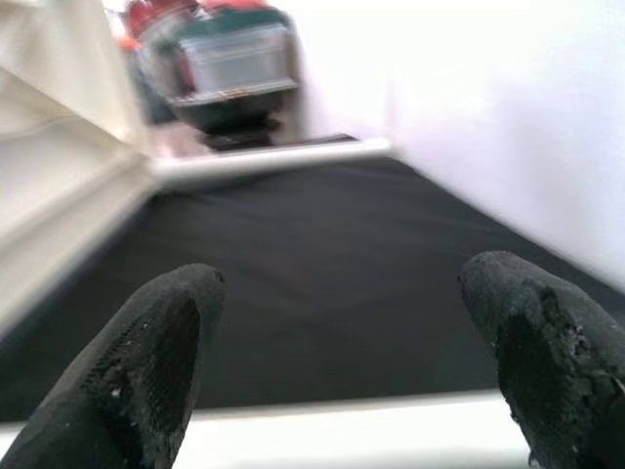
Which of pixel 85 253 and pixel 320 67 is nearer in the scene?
pixel 85 253

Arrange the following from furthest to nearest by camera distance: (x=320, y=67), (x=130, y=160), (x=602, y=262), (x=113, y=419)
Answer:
(x=320, y=67)
(x=130, y=160)
(x=602, y=262)
(x=113, y=419)

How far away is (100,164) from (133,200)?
92 mm

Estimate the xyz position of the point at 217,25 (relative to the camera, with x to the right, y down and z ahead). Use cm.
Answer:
(-23.4, -50.1, 96.6)

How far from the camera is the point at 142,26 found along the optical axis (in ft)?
3.533

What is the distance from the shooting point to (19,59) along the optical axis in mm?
388

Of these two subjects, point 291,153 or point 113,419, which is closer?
point 113,419

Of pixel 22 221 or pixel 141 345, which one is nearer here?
pixel 141 345

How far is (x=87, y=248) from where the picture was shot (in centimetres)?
47.3

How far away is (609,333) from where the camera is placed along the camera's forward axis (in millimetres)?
62

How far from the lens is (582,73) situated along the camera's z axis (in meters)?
0.340

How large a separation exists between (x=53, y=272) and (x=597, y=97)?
1.773 ft

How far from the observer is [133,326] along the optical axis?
2.64 inches

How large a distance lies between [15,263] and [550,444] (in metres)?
0.435

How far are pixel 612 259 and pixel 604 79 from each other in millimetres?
151

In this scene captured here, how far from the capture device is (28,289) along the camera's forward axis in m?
0.379

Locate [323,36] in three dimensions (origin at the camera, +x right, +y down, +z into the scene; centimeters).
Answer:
(2.5, -44.8, 91.3)

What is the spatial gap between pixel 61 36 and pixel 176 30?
615 millimetres

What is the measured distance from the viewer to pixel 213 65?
100.6 cm

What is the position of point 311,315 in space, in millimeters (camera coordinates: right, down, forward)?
(-2, 75, 351)

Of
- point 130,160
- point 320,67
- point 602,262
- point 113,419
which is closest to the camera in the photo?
point 113,419

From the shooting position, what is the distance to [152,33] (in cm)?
103.7

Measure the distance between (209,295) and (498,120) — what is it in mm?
462
